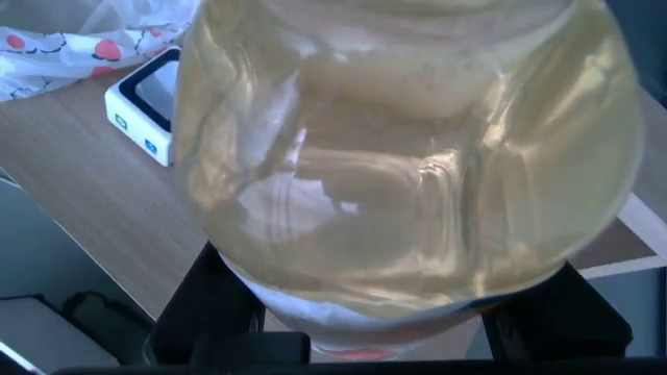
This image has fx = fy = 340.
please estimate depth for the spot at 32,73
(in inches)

Roughly 14.7 inches

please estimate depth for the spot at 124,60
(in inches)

Roughly 16.0 inches

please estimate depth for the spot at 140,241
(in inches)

Roughly 15.1 inches

